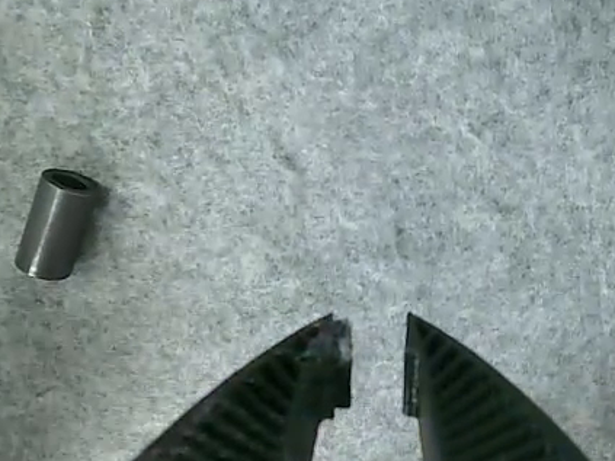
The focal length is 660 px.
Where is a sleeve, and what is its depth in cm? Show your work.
Position in the image: (58, 223)
Edge pixels: (42, 280), (76, 172)
Size in pixels = √((76 − 42)² + (280 − 172)²) = 113 px
True size ≈ 3.8 cm
Depth = focal length × true size ÷ size in pixels = 660 × 3.8 ÷ 113 = 22.2 cm
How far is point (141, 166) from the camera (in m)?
0.222
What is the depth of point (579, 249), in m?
0.219
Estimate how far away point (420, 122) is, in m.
0.211
